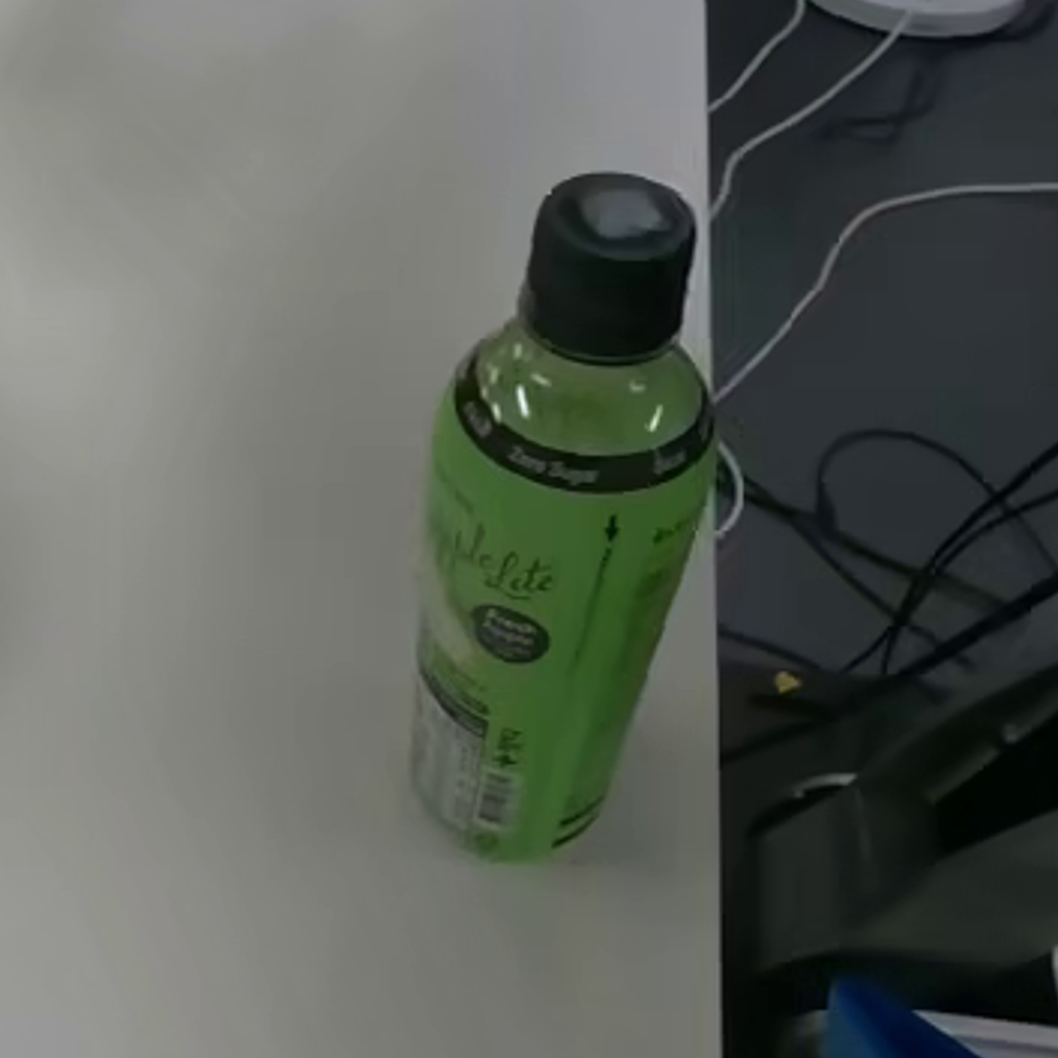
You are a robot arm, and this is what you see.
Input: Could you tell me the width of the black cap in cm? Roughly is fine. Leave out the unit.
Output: 3
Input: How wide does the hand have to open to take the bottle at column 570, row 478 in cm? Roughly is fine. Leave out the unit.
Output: 6
